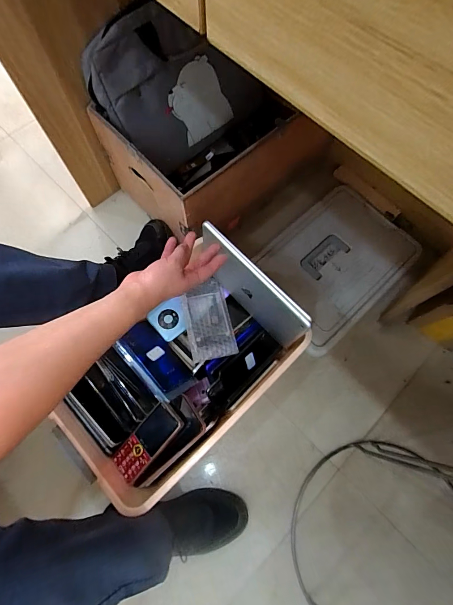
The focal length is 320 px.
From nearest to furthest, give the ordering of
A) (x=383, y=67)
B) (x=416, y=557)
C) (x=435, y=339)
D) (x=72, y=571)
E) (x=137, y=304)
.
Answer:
1. (x=383, y=67)
2. (x=72, y=571)
3. (x=137, y=304)
4. (x=416, y=557)
5. (x=435, y=339)

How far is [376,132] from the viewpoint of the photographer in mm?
116

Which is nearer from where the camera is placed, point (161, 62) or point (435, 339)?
point (161, 62)

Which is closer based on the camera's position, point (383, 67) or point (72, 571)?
point (383, 67)

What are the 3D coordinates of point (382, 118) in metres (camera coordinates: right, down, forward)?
(0.054, -0.063, 0.111)

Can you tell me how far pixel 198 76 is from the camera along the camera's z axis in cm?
69.0

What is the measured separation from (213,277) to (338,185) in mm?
464

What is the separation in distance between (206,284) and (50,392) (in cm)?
40.2

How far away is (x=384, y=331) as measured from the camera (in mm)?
744

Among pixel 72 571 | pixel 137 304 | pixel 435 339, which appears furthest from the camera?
pixel 435 339

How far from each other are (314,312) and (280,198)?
0.335m

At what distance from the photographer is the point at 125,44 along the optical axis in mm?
577

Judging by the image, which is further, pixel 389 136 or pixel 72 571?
pixel 72 571

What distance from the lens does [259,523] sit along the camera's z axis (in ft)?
2.060

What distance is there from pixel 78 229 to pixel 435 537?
1031mm

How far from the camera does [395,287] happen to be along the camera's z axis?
0.773m

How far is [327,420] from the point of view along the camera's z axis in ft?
2.246

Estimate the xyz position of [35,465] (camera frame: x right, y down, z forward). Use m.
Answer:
(-0.384, 0.327, 0.649)

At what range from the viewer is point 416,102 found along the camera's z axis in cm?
10.0

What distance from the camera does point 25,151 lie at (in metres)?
0.894

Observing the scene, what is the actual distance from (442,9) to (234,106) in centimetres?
78.2

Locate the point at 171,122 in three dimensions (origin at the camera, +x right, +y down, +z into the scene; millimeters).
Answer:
(-123, -399, 717)
